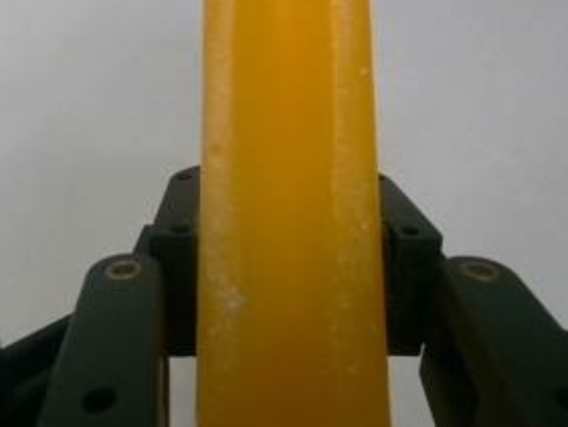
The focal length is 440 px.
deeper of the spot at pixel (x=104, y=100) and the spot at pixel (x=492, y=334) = The spot at pixel (x=104, y=100).
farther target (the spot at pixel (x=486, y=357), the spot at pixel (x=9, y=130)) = The spot at pixel (x=9, y=130).
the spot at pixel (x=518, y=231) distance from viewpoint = 0.200 m.
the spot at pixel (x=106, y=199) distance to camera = 0.181 m.
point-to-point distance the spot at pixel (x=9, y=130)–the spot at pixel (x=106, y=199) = 0.054 m.
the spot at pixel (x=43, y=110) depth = 0.187 m.
